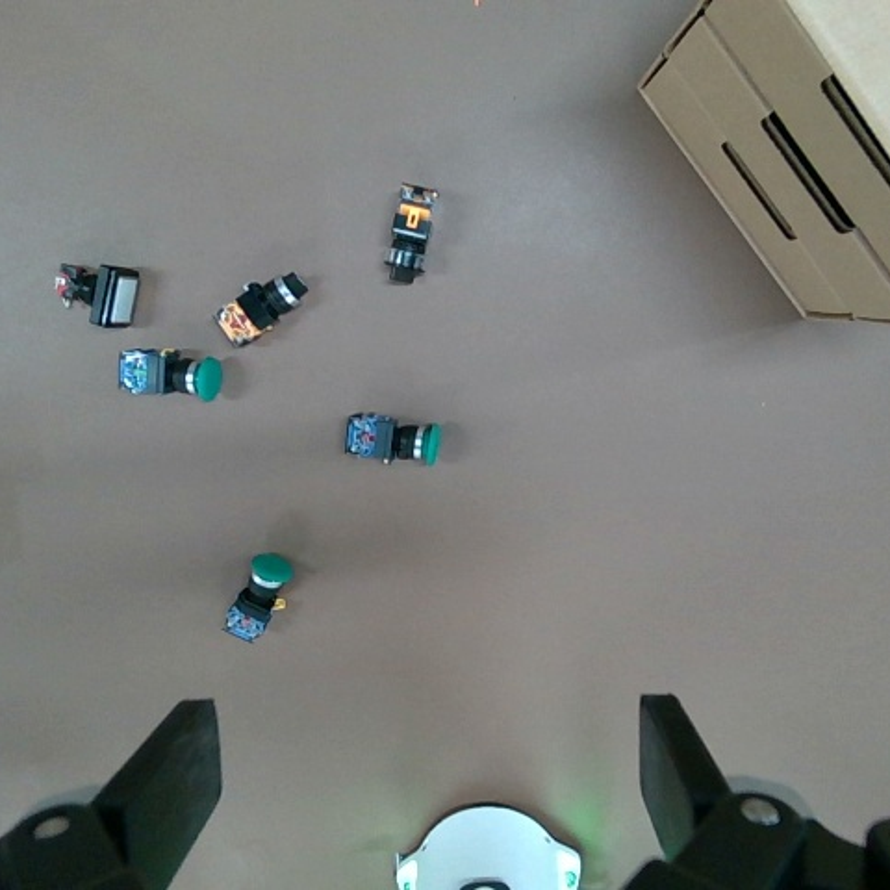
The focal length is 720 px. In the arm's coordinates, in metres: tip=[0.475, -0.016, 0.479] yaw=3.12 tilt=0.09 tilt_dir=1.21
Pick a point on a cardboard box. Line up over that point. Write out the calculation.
Cardboard box: at (877, 139)
Spot straight below the gripper: (475, 407)
Offset right in the picture ≈ 0.210 m
Offset up in the picture ≈ 0.171 m
Picture right, in the arm's axes = (cos(yaw), sin(yaw)) = (cos(3.12), sin(3.12)) = (-1.000, 0.022)
Picture up, in the arm's axes = (-sin(yaw), cos(yaw)) = (-0.022, -1.000)
Move = offset right × picture right + offset up × picture up = 0.210 × (-1.000, 0.022) + 0.171 × (-0.022, -1.000) = (-0.214, -0.166) m
New position = tip + move = (0.475, -0.016) + (-0.214, -0.166) = (0.261, -0.182) m
Length of the move = √((-0.214)² + (-0.166)²) = 0.271 m
Lined up already (within 0.02 m)? 0.271 ≥ 0.02, so no
